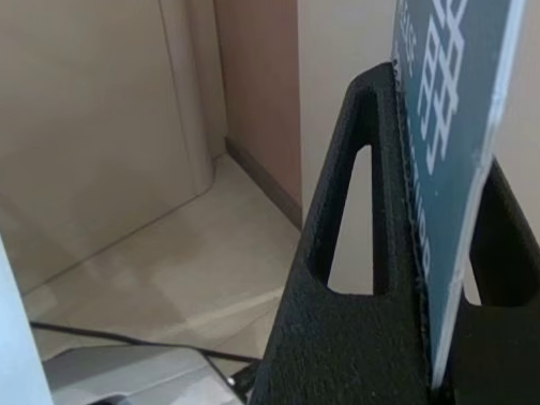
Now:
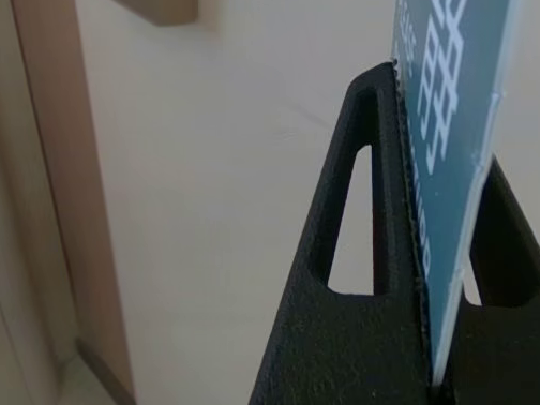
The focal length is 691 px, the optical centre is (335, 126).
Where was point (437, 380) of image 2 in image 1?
on the gripper
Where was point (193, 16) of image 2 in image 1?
out of view
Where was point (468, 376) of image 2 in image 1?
on the gripper
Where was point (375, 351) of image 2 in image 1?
on the gripper
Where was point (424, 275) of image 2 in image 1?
on the gripper
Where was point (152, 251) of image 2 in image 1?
out of view
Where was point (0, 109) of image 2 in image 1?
out of view
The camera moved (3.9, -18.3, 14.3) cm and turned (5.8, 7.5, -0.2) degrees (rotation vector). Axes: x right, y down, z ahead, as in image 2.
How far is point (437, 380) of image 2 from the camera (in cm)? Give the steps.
Match in image 1: it moves with the camera, so can't triangulate
Estimated depth: about 7.3 cm
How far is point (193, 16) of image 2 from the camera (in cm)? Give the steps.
Match in image 1: out of view, so can't triangulate
Estimated depth: about 32.7 cm
